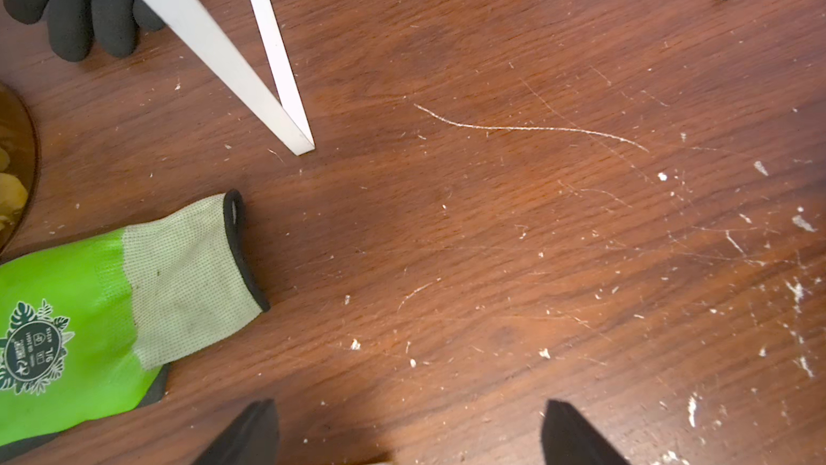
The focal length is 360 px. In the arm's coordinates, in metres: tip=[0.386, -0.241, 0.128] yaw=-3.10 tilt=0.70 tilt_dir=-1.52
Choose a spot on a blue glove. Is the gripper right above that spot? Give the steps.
Blue glove: at (96, 8)
Going straight down, the gripper lands at: (403, 344)
Gap right in the image: about -0.182 m
Gap up in the image: about 0.180 m
Image right, in the arm's axes = (cos(yaw), sin(yaw)) = (cos(-3.10), sin(-3.10)) = (-0.999, -0.042)
Image up, in the arm's axes = (-sin(yaw), cos(yaw)) = (0.042, -0.999)
Move = gap right * image right + gap up * image up = -0.182 * (-0.999, -0.042) + 0.180 * (0.042, -0.999) = (0.189, -0.172) m
Goal = tip + move = (0.386, -0.241) + (0.189, -0.172) = (0.575, -0.413) m
Distance to move = sqrt(0.189^2 + (-0.172)^2) = 0.256 m
Lined up (within 0.02 m)? 0.256 >= 0.02, so no
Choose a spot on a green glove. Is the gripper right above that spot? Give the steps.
Green glove: at (39, 350)
Going straight down, the gripper lands at: (403, 344)
Gap right in the image: about -0.193 m
Gap up in the image: about -0.001 m
Image right, in the arm's axes = (cos(yaw), sin(yaw)) = (cos(-3.10), sin(-3.10)) = (-0.999, -0.042)
Image up, in the arm's axes = (-sin(yaw), cos(yaw)) = (0.042, -0.999)
Move = gap right * image right + gap up * image up = -0.193 * (-0.999, -0.042) + (-0.001) * (0.042, -0.999) = (0.193, 0.009) m
Goal = tip + move = (0.386, -0.241) + (0.193, 0.009) = (0.579, -0.232) m
Distance to move = sqrt(0.193^2 + 0.009^2) = 0.193 m
Lined up (within 0.02 m)? 0.193 >= 0.02, so no
